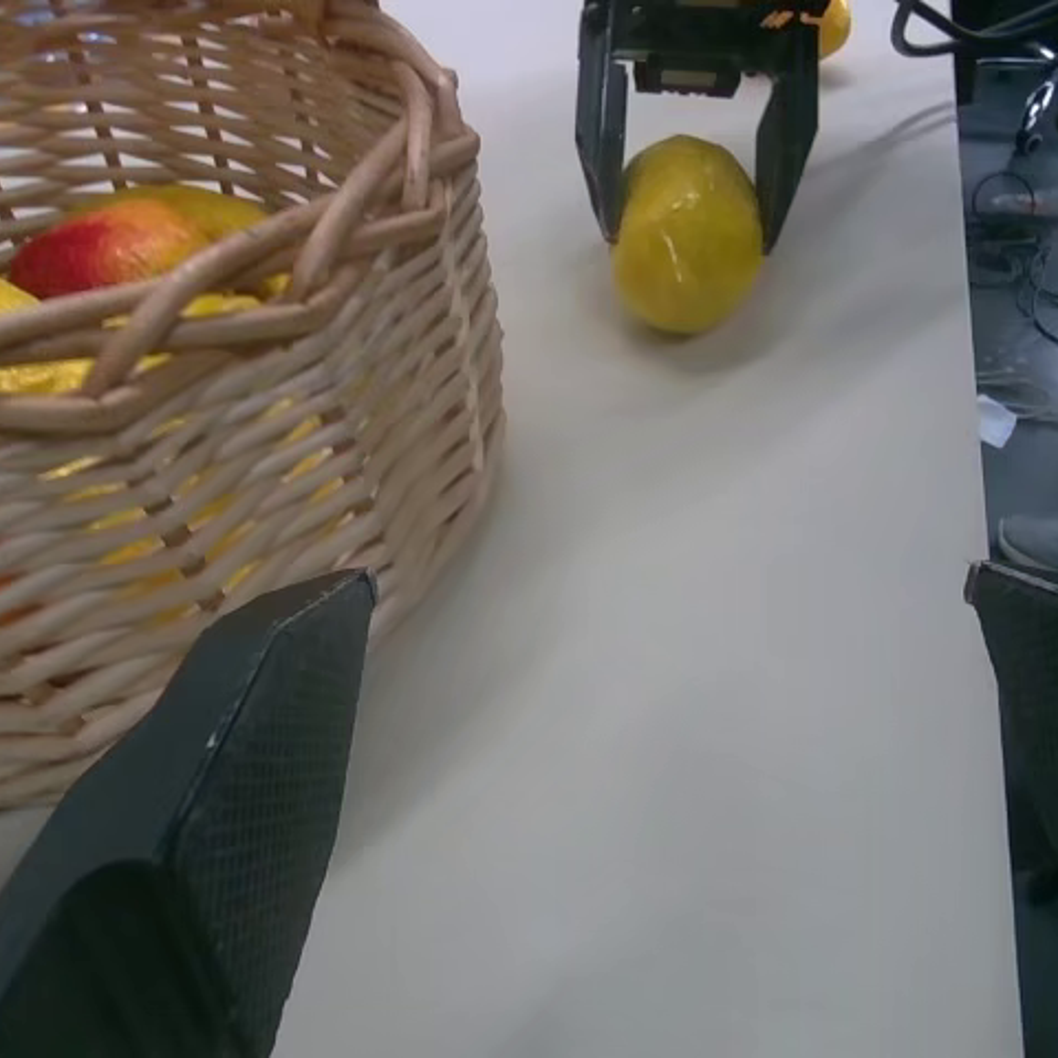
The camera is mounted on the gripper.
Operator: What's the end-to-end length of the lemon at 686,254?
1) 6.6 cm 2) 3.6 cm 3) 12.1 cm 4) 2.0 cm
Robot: 1) 6.6 cm
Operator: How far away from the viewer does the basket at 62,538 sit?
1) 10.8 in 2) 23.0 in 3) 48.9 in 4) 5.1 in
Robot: 4) 5.1 in
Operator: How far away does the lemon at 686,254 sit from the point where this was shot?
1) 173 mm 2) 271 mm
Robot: 2) 271 mm
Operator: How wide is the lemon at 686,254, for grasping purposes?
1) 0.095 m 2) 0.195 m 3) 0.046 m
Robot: 3) 0.046 m
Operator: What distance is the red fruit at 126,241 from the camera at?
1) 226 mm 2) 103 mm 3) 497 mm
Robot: 1) 226 mm
